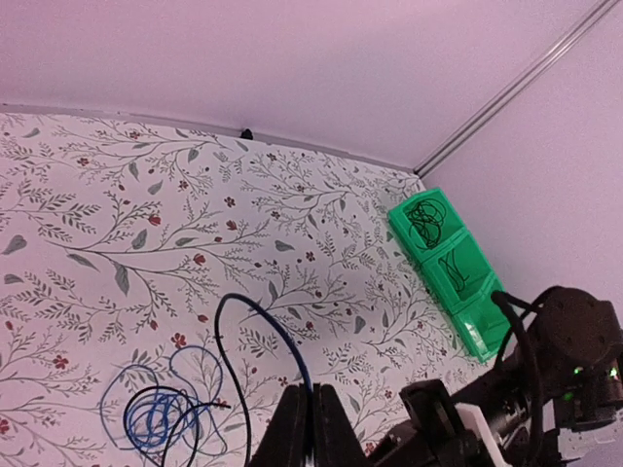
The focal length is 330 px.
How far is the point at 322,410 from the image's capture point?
0.244 feet

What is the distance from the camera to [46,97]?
353mm

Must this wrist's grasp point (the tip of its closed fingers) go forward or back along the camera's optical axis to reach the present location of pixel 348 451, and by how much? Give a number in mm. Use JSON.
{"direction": "back", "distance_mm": 35}

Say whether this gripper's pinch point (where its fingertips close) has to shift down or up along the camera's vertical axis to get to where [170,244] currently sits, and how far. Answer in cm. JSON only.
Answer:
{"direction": "up", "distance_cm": 3.3}

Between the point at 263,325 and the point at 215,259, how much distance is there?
0.10 metres

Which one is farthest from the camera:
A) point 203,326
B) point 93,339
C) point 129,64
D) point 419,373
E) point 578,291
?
point 419,373

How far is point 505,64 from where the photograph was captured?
0.62m

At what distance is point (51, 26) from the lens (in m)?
0.27

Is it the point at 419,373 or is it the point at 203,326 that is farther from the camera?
the point at 419,373

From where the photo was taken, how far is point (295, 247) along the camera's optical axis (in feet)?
1.59

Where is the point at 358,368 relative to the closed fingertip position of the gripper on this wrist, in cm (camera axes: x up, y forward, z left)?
(-14.1, 33.6, -6.9)

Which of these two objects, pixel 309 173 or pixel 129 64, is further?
pixel 309 173

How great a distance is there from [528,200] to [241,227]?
27.16 inches

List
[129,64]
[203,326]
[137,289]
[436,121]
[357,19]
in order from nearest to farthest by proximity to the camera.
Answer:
[137,289], [203,326], [129,64], [357,19], [436,121]

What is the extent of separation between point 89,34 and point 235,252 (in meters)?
0.35

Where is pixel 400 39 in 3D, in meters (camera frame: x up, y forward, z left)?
(0.330, 0.498, -0.160)

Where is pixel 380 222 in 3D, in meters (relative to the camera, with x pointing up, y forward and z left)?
(0.013, 0.649, -0.142)

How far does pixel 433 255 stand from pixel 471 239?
0.16 metres

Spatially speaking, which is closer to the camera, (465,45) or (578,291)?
(578,291)

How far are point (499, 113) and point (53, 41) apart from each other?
96.0cm

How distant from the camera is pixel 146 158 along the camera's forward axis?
414 millimetres

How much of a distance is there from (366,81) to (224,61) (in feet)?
0.88

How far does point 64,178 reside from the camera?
32.6 cm

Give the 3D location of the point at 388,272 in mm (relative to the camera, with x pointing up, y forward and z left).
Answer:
(-79, 580, -144)

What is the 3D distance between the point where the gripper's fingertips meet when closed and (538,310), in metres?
0.16

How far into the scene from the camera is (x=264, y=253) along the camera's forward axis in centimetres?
44.7

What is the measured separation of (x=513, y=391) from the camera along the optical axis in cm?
19.3
